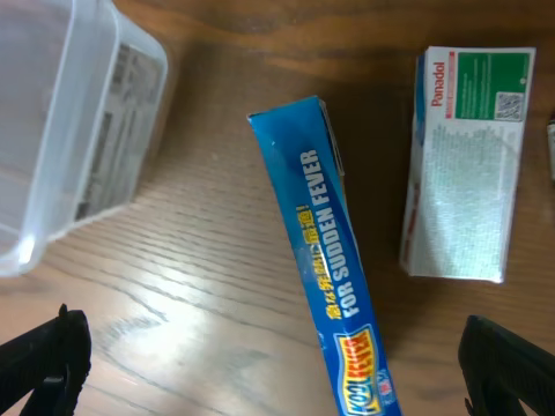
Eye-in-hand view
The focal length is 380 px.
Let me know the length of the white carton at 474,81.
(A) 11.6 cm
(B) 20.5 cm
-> A
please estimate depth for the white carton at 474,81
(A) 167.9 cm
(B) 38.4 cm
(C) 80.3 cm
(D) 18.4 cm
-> D
